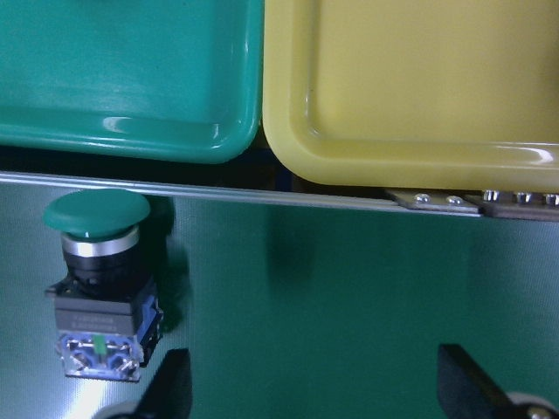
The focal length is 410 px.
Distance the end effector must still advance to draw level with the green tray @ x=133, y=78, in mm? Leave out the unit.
88
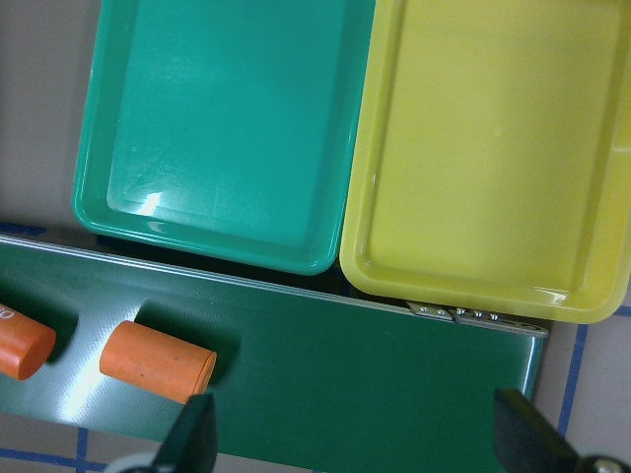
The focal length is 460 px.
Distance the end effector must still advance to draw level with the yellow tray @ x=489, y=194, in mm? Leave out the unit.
286
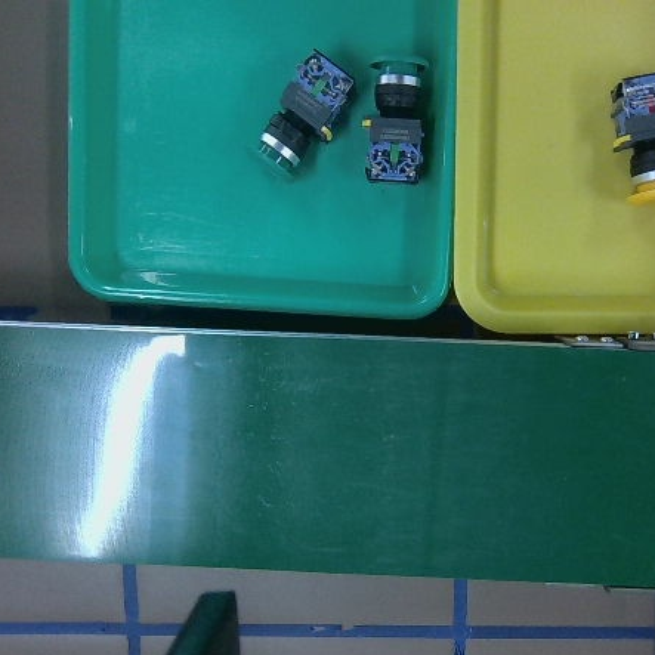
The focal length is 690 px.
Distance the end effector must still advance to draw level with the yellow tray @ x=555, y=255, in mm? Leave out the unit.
322
